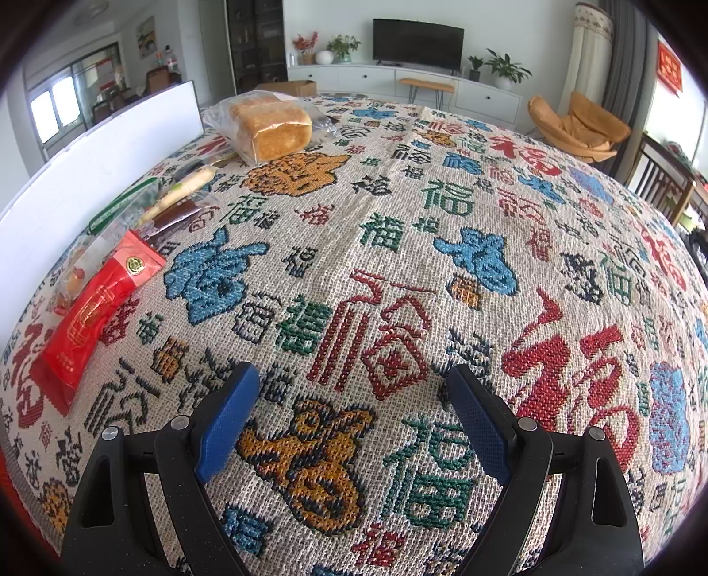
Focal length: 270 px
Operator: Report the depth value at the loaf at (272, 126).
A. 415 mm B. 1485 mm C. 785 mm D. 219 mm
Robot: D
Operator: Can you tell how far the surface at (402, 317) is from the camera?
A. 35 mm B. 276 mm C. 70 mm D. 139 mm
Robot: D
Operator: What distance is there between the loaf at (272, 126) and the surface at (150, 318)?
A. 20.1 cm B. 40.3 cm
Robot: A
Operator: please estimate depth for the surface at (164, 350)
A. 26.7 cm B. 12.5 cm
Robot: B
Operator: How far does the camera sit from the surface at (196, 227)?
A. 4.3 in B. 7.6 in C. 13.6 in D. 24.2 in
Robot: B
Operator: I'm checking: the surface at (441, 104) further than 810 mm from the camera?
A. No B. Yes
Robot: B
